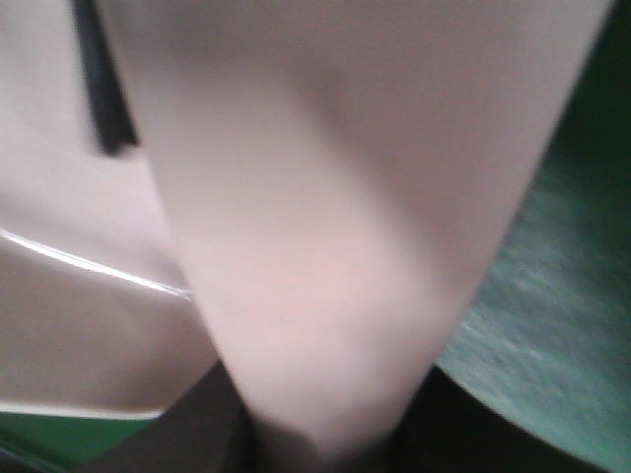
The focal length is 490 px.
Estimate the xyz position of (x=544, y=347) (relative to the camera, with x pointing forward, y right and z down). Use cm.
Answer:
(14.0, 6.5, 3.6)

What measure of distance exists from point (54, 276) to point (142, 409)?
0.202 feet

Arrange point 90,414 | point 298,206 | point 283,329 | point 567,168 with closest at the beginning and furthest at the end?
point 298,206 → point 283,329 → point 567,168 → point 90,414

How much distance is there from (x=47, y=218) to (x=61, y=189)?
0.018 m

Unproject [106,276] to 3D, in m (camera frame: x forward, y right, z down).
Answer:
(0.186, -0.079, 0.021)

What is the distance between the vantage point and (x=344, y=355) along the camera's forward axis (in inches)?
3.53

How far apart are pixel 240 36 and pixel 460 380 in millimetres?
132

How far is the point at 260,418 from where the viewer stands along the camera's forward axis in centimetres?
7.1

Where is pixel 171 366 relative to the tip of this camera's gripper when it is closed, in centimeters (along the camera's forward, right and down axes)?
(5.8, -5.2, 2.3)

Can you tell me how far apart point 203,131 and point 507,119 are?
0.040m

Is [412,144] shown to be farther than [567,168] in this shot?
No

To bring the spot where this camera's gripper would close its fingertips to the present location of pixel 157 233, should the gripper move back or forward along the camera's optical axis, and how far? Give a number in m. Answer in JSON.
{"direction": "forward", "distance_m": 0.044}

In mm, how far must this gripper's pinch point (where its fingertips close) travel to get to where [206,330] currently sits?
71

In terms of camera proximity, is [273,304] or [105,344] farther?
[105,344]

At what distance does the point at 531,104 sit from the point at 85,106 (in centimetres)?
12.8

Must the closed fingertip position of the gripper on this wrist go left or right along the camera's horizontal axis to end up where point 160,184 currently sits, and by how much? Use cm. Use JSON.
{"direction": "left", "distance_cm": 2.1}

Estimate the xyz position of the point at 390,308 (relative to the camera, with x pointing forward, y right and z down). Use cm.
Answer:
(6.8, 1.1, 1.2)

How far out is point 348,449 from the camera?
6.5 centimetres

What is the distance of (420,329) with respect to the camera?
0.228 feet

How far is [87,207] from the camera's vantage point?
0.562 feet

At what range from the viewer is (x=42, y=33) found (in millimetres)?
133

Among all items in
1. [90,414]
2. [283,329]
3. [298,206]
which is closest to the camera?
[298,206]

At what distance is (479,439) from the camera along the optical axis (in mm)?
66

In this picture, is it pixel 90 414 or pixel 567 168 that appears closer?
pixel 567 168

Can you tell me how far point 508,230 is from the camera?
122 mm

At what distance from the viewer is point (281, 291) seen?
0.067m

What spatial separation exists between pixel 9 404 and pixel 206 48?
151mm
